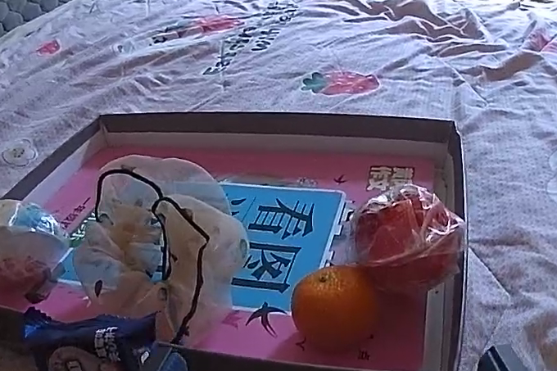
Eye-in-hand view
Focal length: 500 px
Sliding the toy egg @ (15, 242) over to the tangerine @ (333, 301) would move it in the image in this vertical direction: down.
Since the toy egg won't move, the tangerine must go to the left in the image to meet it.
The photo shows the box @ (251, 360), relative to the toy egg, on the right.
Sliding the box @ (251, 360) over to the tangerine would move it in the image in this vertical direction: up.
